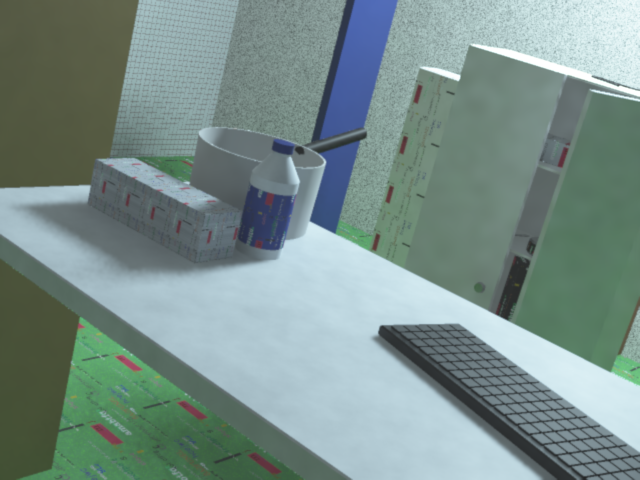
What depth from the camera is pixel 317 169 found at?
1398 millimetres

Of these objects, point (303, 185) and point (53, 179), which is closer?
point (303, 185)

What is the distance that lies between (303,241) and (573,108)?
1.199 metres

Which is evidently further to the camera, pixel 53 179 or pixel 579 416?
pixel 53 179

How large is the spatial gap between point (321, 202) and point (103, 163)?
2314mm

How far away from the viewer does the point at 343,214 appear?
4.578m

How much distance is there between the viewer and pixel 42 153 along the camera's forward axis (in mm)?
1754

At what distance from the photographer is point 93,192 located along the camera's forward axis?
4.351 feet

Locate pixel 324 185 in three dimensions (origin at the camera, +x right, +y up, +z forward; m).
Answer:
(0.017, 0.208, 3.573)

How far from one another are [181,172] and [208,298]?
11.970 feet

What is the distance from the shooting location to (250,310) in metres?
1.117

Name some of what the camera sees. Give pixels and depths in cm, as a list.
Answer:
- bottle (269, 204): 127.4 cm
- keyboard (516, 403): 101.6 cm

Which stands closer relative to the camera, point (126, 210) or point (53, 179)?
point (126, 210)

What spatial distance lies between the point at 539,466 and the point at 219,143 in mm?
788

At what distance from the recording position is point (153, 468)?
86.31 inches

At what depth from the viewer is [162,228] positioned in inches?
49.16

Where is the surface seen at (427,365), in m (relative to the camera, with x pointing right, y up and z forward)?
(0.123, -0.143, 1.067)

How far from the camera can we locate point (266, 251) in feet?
4.253
